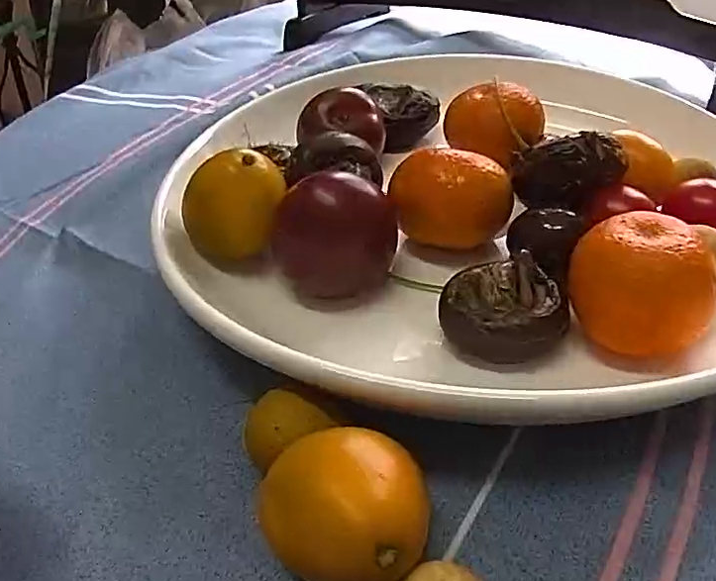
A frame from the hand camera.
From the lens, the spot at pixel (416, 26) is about 19.4 inches away.
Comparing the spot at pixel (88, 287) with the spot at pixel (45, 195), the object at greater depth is the spot at pixel (45, 195).
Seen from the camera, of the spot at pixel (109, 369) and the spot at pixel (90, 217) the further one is the spot at pixel (90, 217).
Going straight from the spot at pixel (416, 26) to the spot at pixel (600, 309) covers 16.0 inches.
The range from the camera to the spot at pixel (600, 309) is 6.4 inches.
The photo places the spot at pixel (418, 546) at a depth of 4.5 inches.
